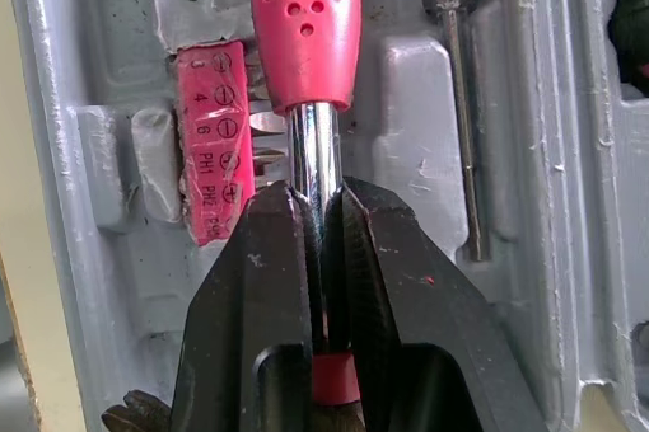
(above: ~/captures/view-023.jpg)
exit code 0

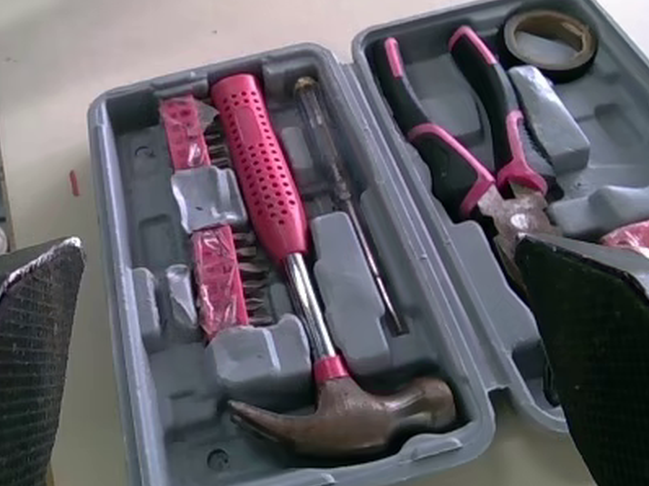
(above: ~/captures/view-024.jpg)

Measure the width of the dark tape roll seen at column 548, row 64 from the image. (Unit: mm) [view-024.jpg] Approximately 44 mm.
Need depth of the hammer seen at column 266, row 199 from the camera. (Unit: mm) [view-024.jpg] Approximately 261 mm.
